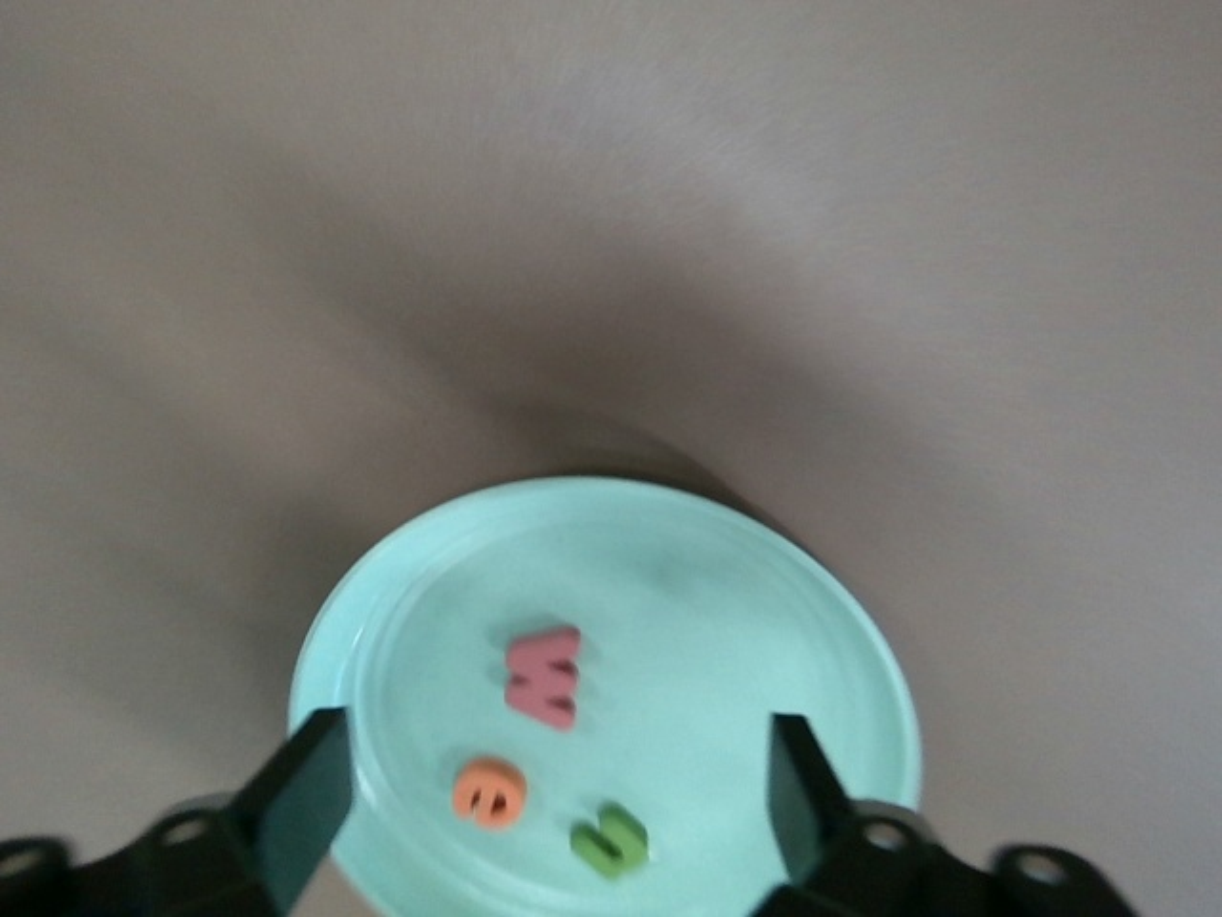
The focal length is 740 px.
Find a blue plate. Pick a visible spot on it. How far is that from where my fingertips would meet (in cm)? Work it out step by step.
Where the fingertips would meet: pixel (567, 730), depth ≈ 16.4 cm
Blue plate: pixel (715, 625), depth ≈ 23.7 cm
Ahead = object depth - fingertip depth = 23.7 - 16.4 = 7.3 cm
Right of the fingertips ≈ 4.3 cm
Down from the fingertips ≈ -0.7 cm
Distance = √(ahead² + right² + down²) = √(7.3² + 4.3² + (-0.7)²) = 8.5 cm
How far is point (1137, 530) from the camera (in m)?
0.221
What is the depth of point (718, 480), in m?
0.227
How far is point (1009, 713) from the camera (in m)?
0.242
